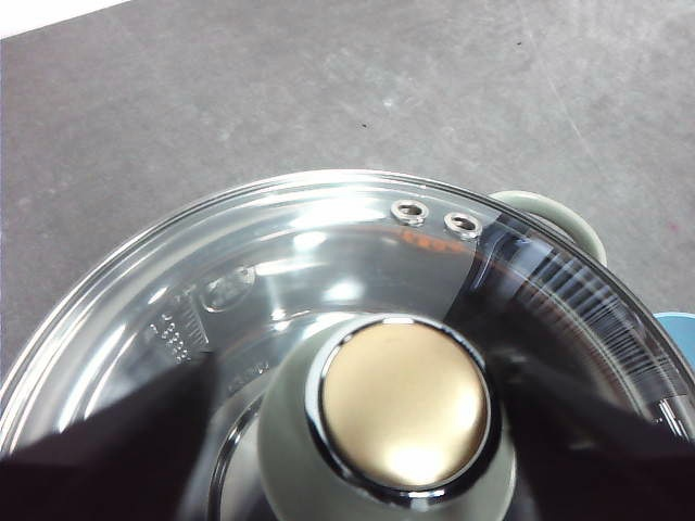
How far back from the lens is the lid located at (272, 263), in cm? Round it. 21
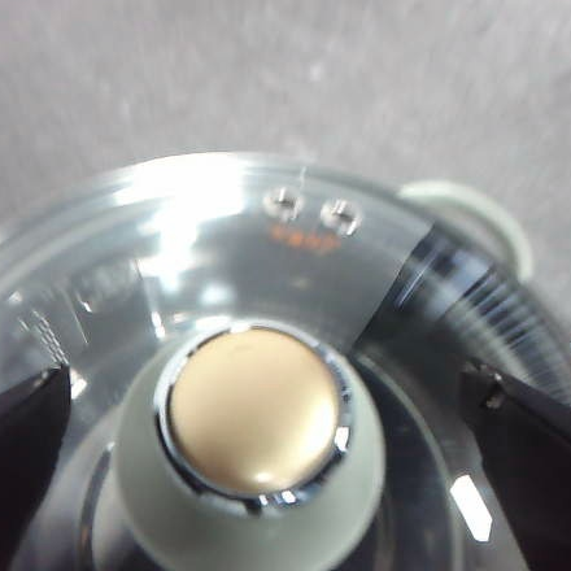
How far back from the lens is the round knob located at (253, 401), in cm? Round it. 13
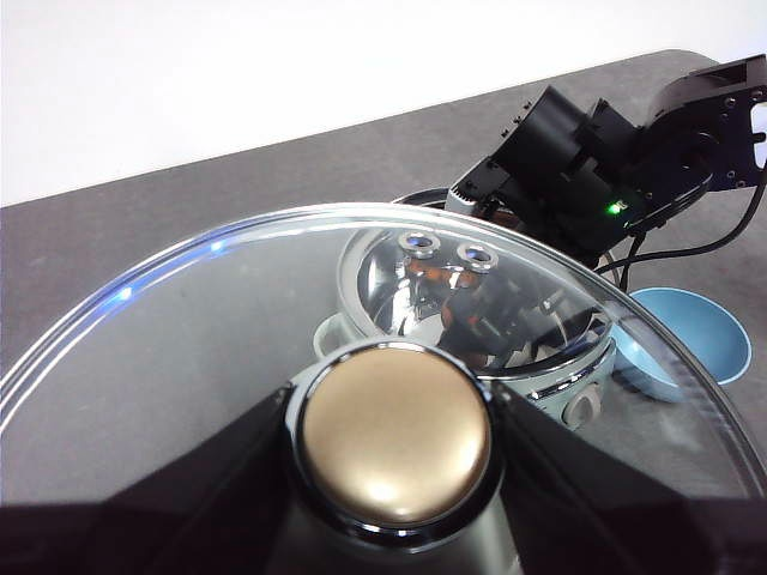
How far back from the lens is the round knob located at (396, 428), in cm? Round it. 10
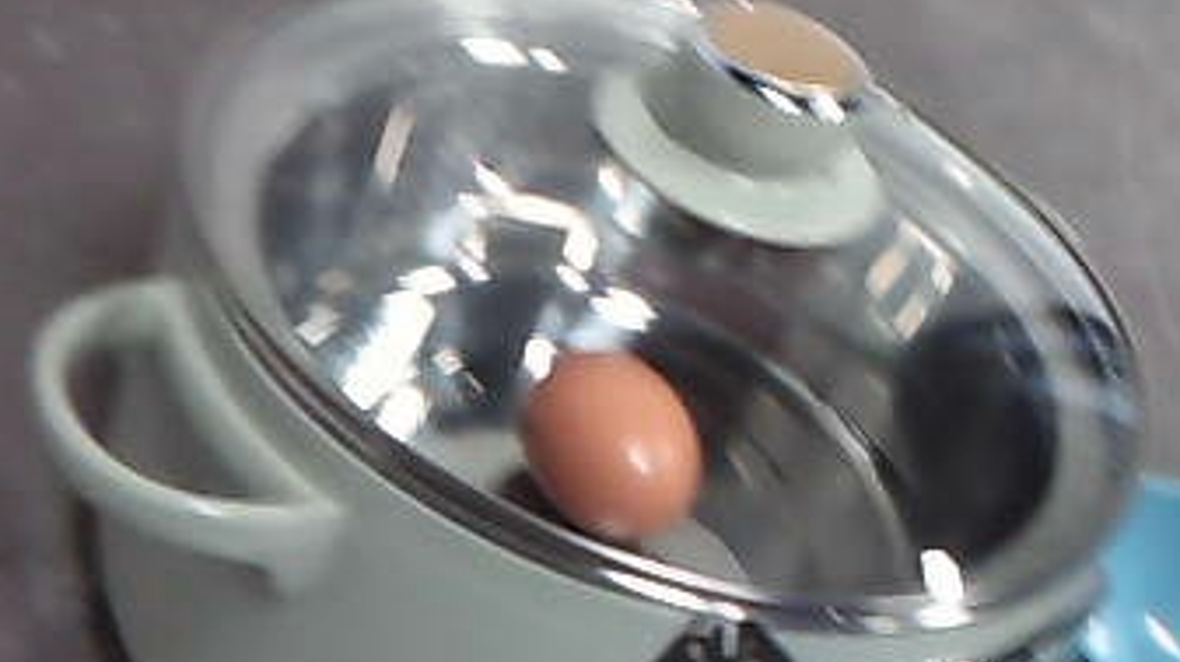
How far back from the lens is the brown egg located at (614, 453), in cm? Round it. 40
